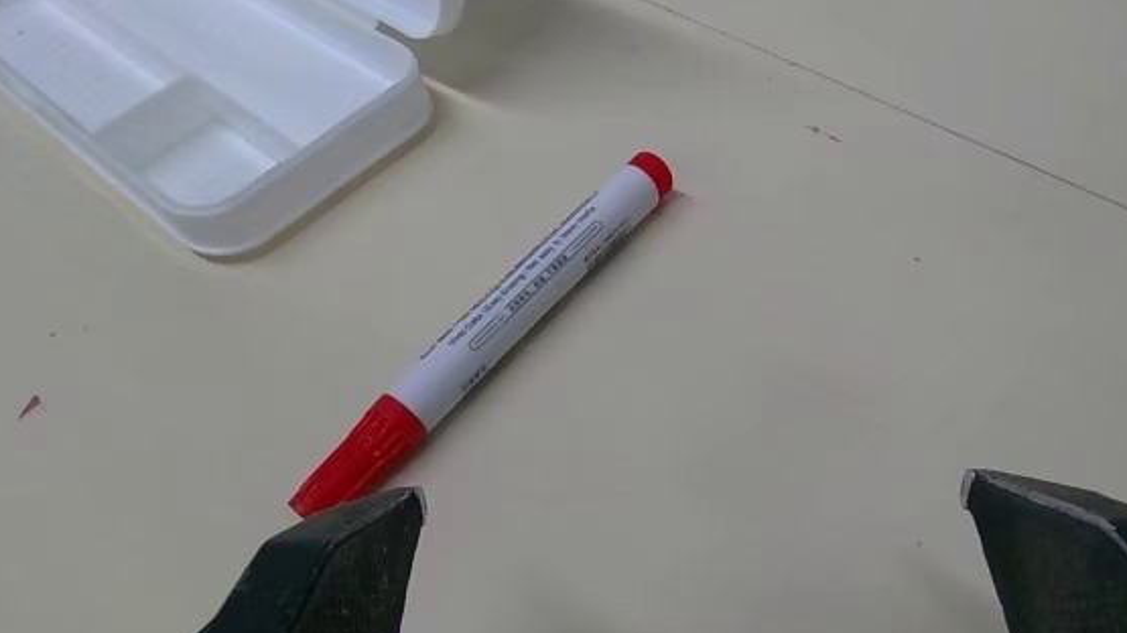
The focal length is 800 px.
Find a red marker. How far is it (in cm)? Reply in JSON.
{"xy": [472, 347], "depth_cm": 18.1}
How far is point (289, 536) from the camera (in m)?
0.075
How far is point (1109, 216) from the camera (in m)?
0.210
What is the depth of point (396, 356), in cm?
19.5
